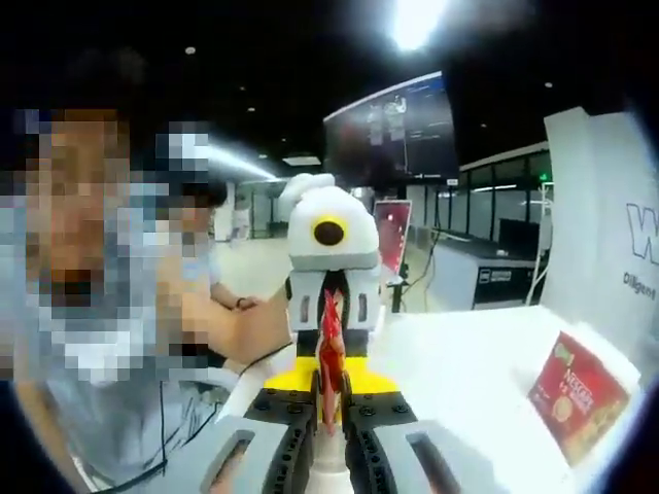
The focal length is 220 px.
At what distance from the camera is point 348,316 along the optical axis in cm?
16.6

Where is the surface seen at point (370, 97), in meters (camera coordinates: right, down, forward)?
(0.138, -0.589, 0.584)

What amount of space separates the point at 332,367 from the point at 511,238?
3857 mm

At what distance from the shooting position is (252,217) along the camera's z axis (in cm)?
435.5

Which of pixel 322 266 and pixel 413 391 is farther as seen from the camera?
pixel 413 391

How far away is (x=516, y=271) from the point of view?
1706 millimetres

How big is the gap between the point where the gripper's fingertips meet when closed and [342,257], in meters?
0.079

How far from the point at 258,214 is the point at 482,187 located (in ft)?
15.409

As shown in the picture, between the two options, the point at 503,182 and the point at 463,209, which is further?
the point at 463,209

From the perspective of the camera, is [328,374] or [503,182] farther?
[503,182]

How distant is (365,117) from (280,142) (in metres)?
3.486

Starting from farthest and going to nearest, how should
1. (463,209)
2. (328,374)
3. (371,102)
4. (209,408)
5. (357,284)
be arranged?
(463,209)
(371,102)
(209,408)
(357,284)
(328,374)

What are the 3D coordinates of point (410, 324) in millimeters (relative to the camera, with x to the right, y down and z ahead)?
(252, 187, 639)

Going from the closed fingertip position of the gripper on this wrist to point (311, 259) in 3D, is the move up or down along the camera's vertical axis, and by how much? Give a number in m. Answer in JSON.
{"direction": "up", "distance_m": 0.060}

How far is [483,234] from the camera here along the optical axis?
3513 mm

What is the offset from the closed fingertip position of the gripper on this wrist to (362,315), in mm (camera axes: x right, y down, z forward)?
(14, -17, 36)

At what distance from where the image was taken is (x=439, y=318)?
661mm

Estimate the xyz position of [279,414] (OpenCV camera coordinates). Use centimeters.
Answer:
(-1.9, 5.4, 6.4)

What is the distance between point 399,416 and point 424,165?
1.975ft

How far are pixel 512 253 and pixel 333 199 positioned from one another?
277.9cm

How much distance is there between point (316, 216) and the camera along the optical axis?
0.509 feet

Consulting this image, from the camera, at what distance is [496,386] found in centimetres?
32.0

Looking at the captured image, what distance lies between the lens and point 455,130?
0.408m

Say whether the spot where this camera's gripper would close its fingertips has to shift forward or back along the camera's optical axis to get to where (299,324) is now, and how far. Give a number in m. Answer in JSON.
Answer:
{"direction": "forward", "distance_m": 0.038}

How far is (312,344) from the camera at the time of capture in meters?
0.154

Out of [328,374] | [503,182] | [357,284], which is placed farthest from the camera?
[503,182]

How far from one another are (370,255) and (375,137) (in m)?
0.624
